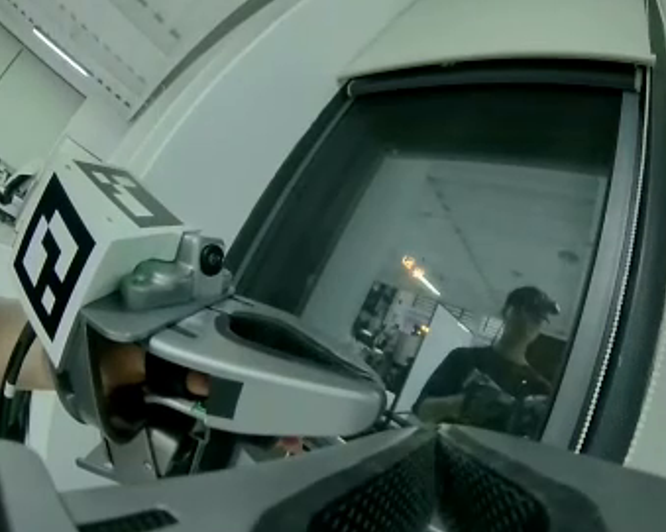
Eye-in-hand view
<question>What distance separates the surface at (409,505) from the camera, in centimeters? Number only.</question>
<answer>8.1</answer>
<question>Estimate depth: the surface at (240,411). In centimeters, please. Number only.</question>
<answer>11.3</answer>
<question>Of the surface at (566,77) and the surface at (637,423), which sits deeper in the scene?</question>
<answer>surface at (566,77)</answer>
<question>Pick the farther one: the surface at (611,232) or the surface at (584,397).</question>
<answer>surface at (611,232)</answer>
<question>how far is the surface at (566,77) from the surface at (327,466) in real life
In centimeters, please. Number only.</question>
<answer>61.0</answer>
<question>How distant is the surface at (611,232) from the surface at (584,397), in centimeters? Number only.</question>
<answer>21.6</answer>
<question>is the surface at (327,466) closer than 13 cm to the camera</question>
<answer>yes</answer>
